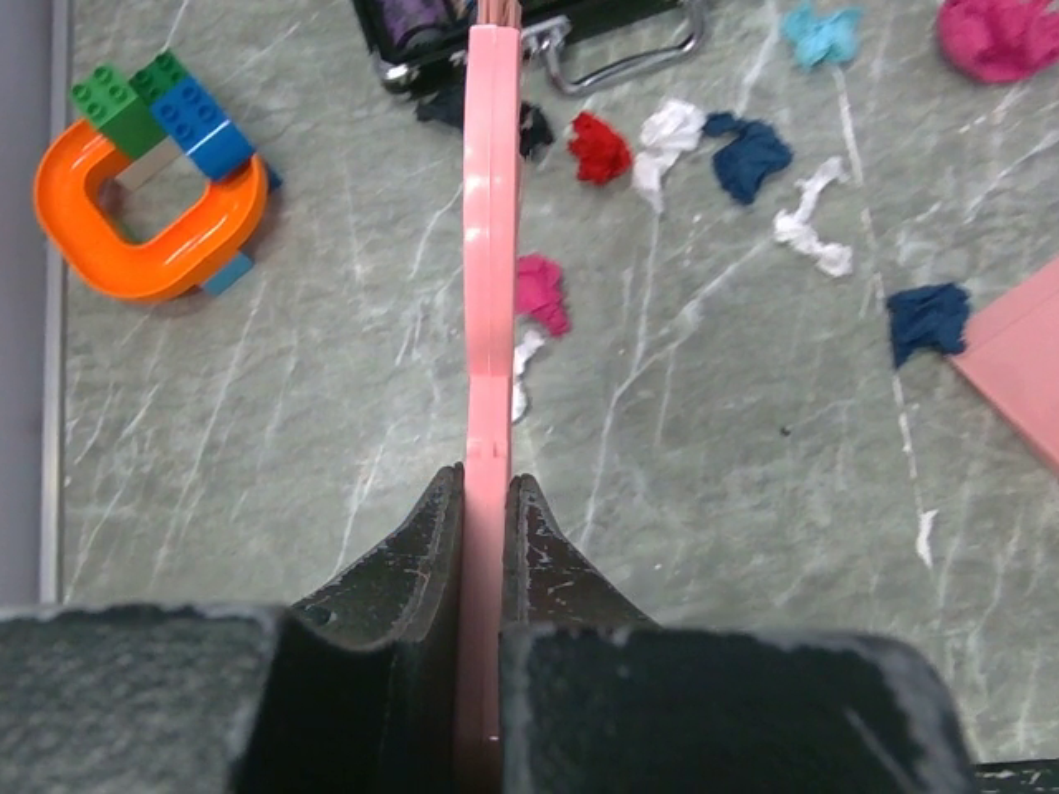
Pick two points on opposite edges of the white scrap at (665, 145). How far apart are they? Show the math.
True size ≈ 6.2 cm
Edge pixels: (639, 193), (688, 103)
Size in pixels = √((688 − 639)² + (193 − 103)²) = 102 px
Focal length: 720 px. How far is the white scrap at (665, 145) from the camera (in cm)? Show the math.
Depth = focal length × true size ÷ size in pixels = 720 × 6.2 ÷ 102 = 43.8 cm
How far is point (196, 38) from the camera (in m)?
0.48
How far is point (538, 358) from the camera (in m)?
0.43
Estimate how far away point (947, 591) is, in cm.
39.0
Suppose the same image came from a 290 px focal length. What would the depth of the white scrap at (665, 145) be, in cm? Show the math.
Depth = focal length × true size ÷ size in pixels = 290 × 6.2 ÷ 102 = 17.6 cm
